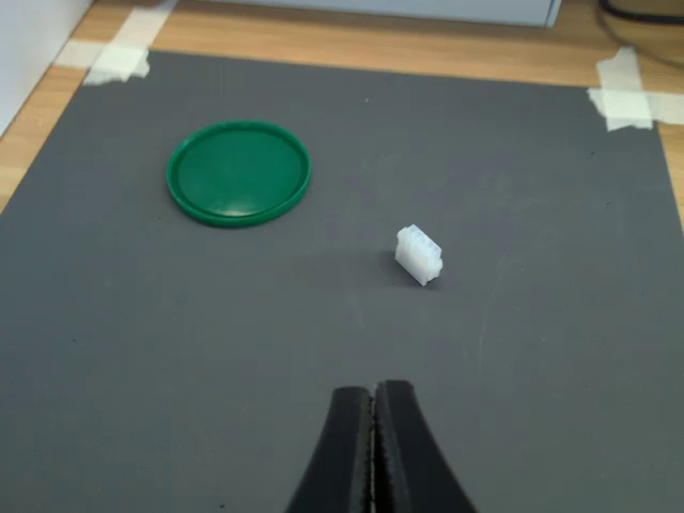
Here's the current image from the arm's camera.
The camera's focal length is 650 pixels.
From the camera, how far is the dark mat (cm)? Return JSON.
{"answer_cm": 33.1}

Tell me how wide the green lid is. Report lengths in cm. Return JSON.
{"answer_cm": 8.8}

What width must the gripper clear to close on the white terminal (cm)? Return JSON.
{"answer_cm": 3.2}

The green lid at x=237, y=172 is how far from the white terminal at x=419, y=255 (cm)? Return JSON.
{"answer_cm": 13.0}

